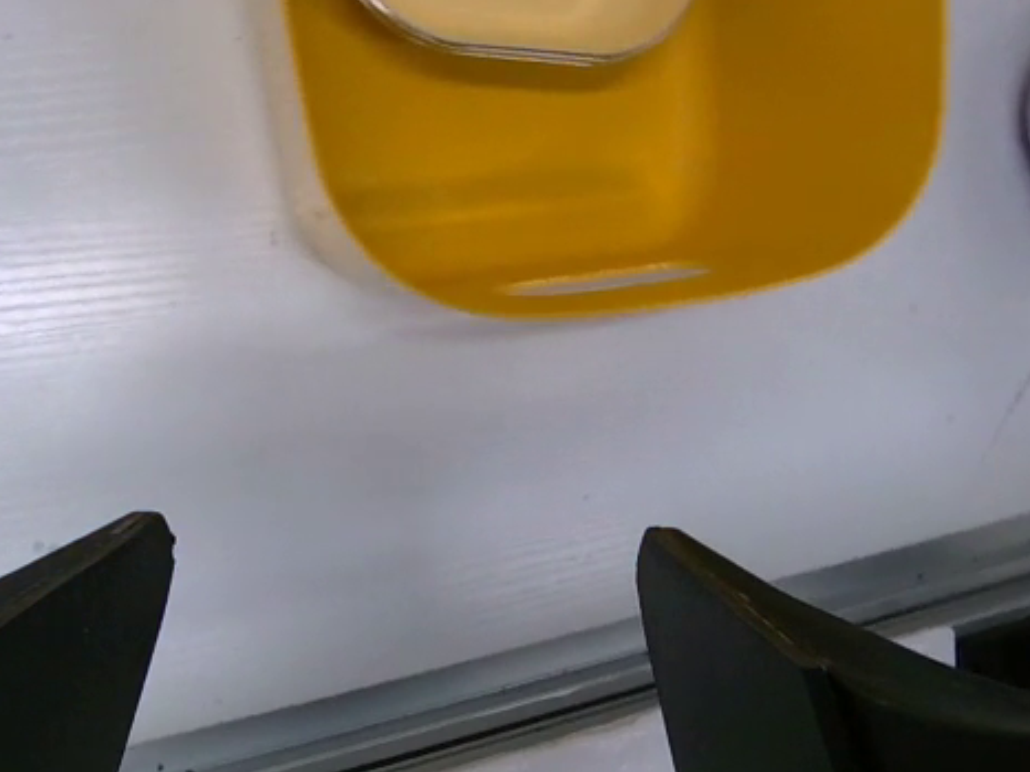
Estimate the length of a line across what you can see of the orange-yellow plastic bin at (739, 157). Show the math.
True span ≈ 21.7 cm
Edges: (305, 110), (940, 110)
Apparent span = 940 - 305 = 635 px
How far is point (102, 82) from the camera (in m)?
0.303
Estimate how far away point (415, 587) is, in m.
0.360
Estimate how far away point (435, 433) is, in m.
0.355
